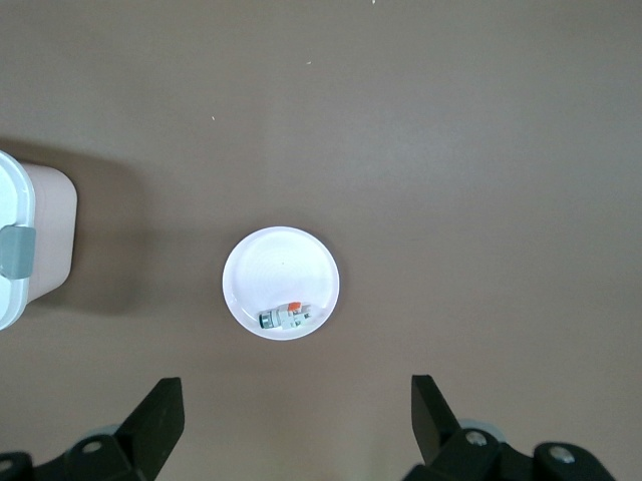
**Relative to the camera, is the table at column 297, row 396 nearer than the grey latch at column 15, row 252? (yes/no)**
no

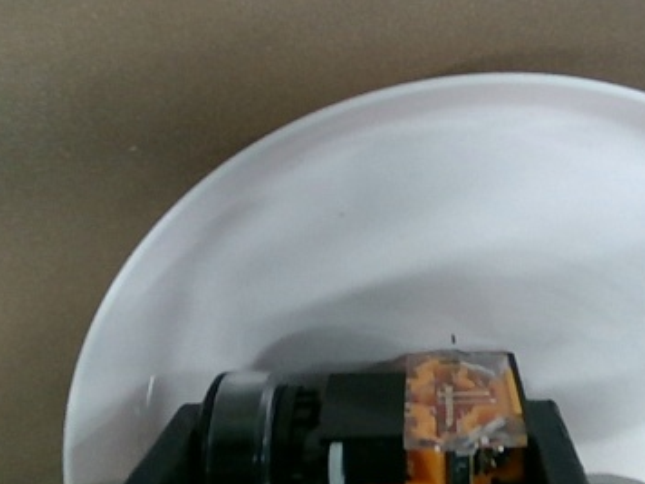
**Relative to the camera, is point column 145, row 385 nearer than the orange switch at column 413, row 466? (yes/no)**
no

